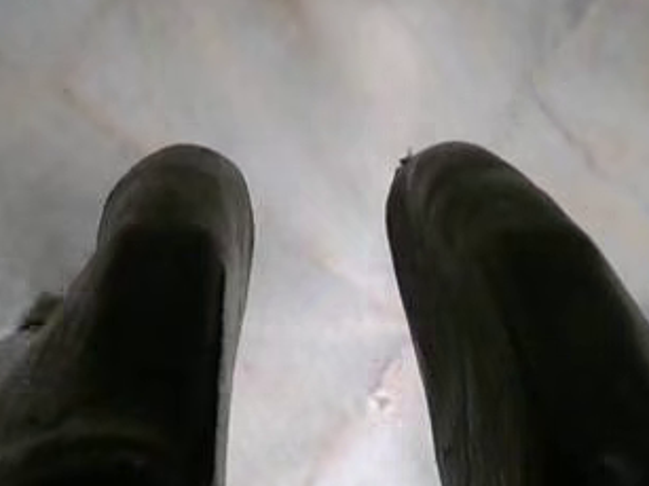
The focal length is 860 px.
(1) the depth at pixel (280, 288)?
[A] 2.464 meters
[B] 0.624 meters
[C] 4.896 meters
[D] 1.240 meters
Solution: [B] 0.624 meters
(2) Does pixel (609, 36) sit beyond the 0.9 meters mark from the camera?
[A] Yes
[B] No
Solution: [B] No
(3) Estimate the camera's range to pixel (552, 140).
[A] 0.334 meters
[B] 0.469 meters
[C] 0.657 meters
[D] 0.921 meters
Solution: [C] 0.657 meters
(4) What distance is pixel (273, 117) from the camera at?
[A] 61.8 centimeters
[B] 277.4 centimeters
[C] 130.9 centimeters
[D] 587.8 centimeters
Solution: [A] 61.8 centimeters
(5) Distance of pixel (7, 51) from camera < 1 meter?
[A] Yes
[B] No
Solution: [A] Yes
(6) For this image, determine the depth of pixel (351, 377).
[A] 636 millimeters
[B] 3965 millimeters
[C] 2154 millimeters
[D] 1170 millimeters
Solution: [A] 636 millimeters
